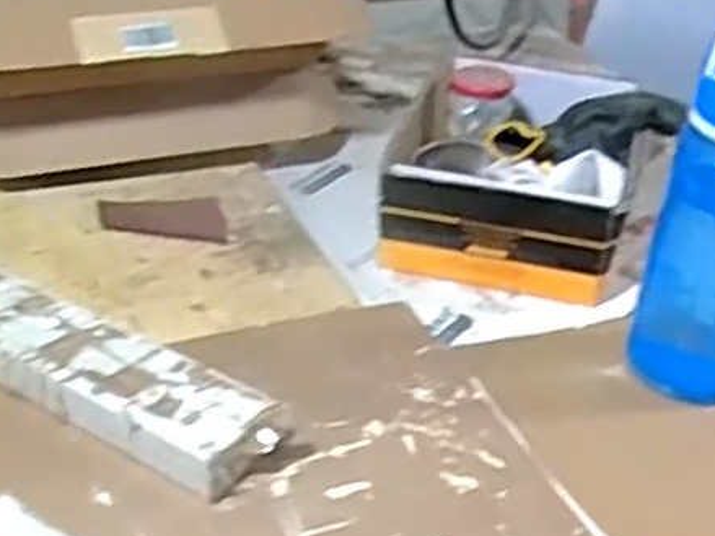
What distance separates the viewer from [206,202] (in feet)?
3.54

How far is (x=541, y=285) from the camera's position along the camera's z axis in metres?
1.01

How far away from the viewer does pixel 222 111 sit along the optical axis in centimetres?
117.0

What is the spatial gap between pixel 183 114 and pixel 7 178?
19.1cm

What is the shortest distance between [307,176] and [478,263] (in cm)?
25.5

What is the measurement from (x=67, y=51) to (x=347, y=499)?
1.732 feet

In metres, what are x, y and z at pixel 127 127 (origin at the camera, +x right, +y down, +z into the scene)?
(-0.236, -0.144, 1.143)

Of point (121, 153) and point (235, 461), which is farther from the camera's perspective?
point (121, 153)

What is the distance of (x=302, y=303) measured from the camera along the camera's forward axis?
958 millimetres

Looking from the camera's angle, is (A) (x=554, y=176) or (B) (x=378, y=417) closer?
(B) (x=378, y=417)

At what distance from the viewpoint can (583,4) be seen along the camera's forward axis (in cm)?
160.2

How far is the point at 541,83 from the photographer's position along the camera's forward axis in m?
1.22

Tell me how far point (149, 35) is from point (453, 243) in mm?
351

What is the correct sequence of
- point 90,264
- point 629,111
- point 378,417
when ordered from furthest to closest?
point 629,111 > point 90,264 > point 378,417

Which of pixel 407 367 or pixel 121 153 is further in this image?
pixel 121 153

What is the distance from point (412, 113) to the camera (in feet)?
3.75

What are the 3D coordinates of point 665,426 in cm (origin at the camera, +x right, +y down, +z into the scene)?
(24.9, 12.8, 92.0)

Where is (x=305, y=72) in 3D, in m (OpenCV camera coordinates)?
(-0.056, -0.209, 1.199)

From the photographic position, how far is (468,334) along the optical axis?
96.5 cm

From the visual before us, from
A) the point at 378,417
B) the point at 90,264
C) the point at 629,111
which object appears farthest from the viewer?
the point at 629,111

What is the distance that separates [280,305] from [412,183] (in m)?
0.17

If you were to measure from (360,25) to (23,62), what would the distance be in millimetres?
598

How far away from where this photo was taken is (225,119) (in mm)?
1175
